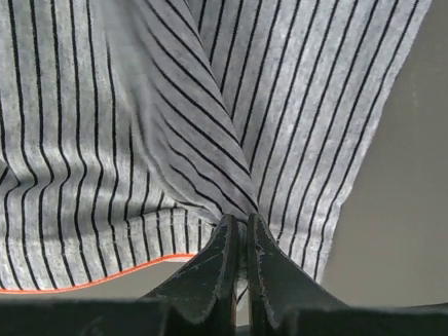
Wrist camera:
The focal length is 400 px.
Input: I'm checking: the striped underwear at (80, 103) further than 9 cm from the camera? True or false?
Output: True.
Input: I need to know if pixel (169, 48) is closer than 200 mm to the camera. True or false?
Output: True.
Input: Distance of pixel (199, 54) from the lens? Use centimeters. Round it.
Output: 14 cm.
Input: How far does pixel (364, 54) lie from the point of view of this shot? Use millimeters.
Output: 150 mm.
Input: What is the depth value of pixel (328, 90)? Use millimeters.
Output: 160 mm.
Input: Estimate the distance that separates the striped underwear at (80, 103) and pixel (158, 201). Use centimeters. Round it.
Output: 5 cm.
